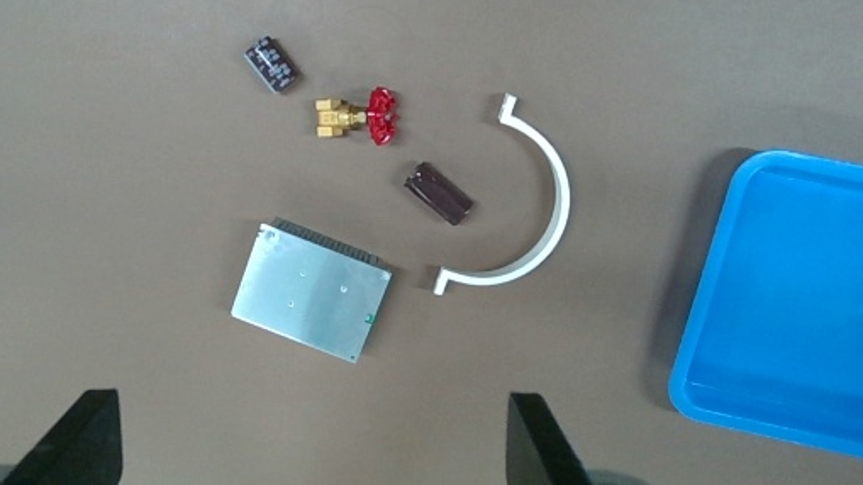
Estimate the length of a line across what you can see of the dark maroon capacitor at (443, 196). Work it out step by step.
Actual size ≈ 6.3 cm
Endpoints: (413, 172), (466, 215)
Size in pixels = √((466 - 413)² + (215 - 172)²) = 68 px
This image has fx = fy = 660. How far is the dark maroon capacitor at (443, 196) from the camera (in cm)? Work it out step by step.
Distance = focal length × actual size / size in pixels = 660 × 6.3 / 68 = 61.1 cm
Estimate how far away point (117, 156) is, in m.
0.654
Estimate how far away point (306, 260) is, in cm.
61.6
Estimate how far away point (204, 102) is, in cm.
63.7
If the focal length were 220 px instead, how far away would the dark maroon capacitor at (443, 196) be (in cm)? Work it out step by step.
Distance = focal length × actual size / size in pixels = 220 × 6.3 / 68 = 20.4 cm
